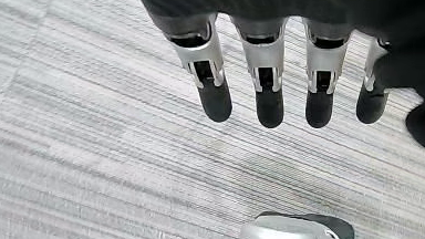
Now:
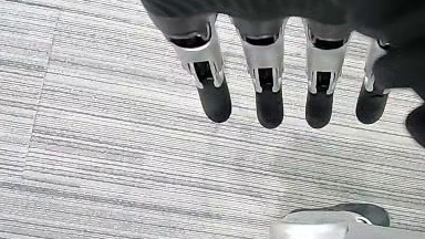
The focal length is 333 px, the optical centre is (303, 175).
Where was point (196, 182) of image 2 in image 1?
[172, 165]
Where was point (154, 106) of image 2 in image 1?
[145, 82]
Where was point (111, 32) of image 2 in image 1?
[117, 0]
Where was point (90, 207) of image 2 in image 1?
[56, 170]
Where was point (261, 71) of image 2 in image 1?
on the gripper
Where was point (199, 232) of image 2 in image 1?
[166, 217]
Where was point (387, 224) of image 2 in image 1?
out of view
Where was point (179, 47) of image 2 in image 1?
on the gripper
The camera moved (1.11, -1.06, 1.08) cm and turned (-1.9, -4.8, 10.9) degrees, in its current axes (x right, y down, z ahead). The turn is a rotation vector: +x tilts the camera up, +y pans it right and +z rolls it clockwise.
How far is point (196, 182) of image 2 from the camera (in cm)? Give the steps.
Same point in image 1: (172, 165)
Lens distortion: small
With the camera's turn undone = (172, 165) rotated by (1.9, 4.8, -10.9) degrees = (202, 176)
Disparity in x = 202 - 196 = 6 px, too small to triangulate
Depth: about 59.9 cm
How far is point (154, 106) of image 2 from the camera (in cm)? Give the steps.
Same point in image 1: (145, 82)
Lens distortion: small
With the camera's turn undone = (145, 82) rotated by (1.9, 4.8, -10.9) degrees = (162, 102)
Disparity in x = 162 - 154 = 8 px, too small to triangulate
Depth: about 60.0 cm
